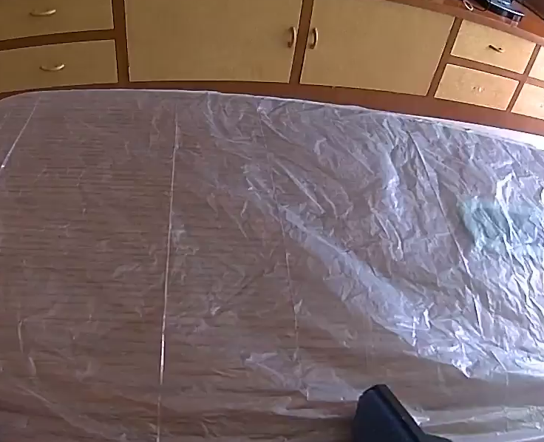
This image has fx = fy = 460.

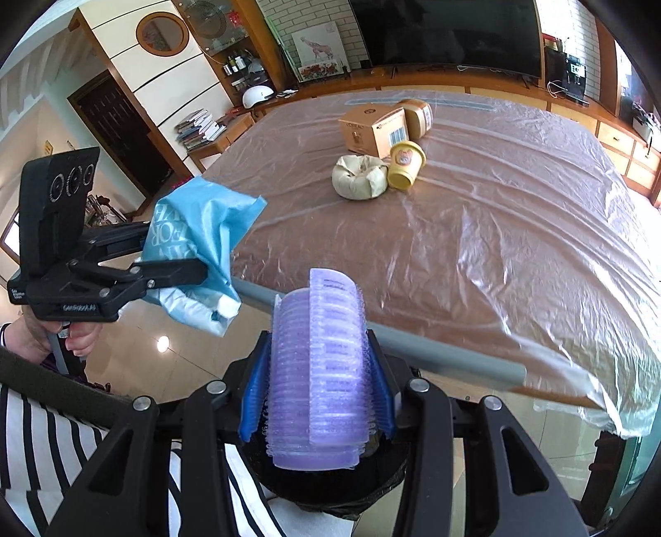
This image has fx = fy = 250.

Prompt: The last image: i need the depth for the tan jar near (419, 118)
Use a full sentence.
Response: From the lens, the tan jar near (419, 118) is about 0.231 metres away.

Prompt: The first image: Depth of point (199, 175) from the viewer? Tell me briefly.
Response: The range from the camera to point (199, 175) is 0.162 metres.

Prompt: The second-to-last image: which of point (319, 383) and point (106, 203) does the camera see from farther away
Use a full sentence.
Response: Seen from the camera, of point (319, 383) and point (106, 203) the further one is point (106, 203).

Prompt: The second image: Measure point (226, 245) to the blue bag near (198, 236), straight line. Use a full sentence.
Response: The estimated distance from the blue bag near (198, 236) to point (226, 245) is 0.018 metres.

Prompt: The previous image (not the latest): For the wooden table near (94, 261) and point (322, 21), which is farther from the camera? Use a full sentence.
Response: Between point (322, 21) and the wooden table near (94, 261), the one that lies farther from the camera is point (322, 21).

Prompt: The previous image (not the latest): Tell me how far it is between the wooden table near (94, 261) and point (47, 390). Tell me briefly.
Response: The wooden table near (94, 261) and point (47, 390) are 0.043 metres apart.

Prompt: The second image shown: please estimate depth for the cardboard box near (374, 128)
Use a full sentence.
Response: The camera is separated from the cardboard box near (374, 128) by 0.224 metres.

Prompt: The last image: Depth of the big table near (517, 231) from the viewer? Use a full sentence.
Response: Along the camera's viewing axis, the big table near (517, 231) is 0.157 metres out.

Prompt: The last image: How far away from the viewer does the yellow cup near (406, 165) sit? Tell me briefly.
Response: The depth of the yellow cup near (406, 165) is 0.203 metres.

